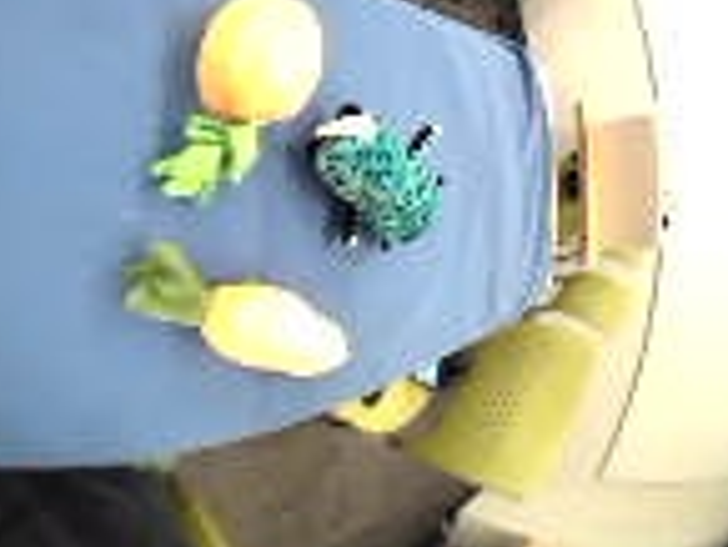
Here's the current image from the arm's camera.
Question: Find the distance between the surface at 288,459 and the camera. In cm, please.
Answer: 161.8 centimetres.

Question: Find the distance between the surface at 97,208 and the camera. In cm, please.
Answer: 20.6 centimetres.

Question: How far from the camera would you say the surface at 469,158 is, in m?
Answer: 0.546 metres.

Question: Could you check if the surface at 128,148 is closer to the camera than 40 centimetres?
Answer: Yes.

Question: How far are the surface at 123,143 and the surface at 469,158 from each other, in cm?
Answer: 46.8 centimetres.

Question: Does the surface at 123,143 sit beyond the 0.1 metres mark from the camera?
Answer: Yes.

